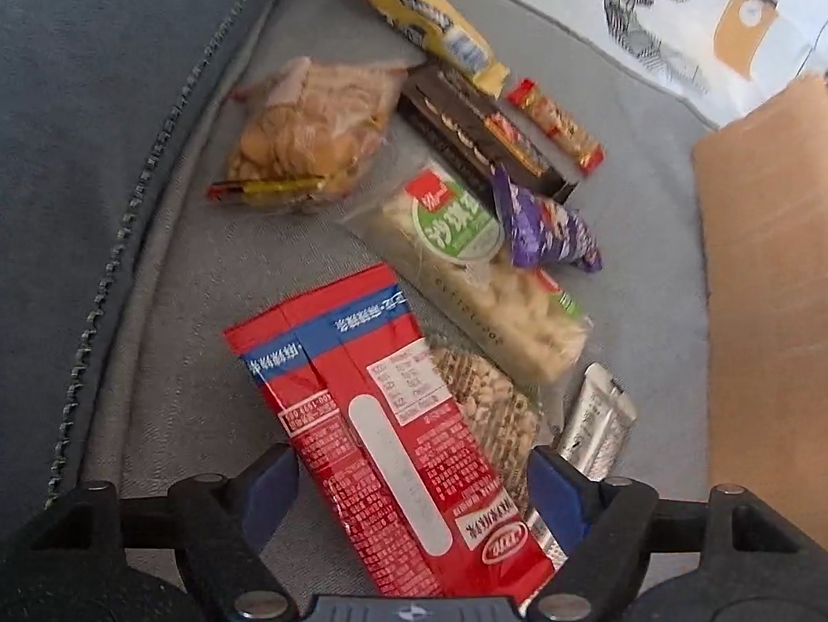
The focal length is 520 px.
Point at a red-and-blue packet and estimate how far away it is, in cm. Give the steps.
Position in the image: (376, 421)
Endpoints: (324, 493), (463, 417)
Size in the image = √((463 − 324)² + (493 − 417)²) = 158 px
Physical size ≈ 5.2 cm
Depth = focal length × physical size ÷ size in the image = 520 × 5.2 ÷ 158 = 17.1 cm
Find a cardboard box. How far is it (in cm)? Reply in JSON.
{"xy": [806, 318], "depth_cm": 22.6}
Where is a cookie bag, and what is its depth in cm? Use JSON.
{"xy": [307, 137], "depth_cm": 18.9}
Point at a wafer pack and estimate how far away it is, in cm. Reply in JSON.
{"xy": [493, 408], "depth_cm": 20.0}
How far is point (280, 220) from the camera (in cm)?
21.9
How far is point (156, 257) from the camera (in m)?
0.190
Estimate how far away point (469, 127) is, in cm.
25.1
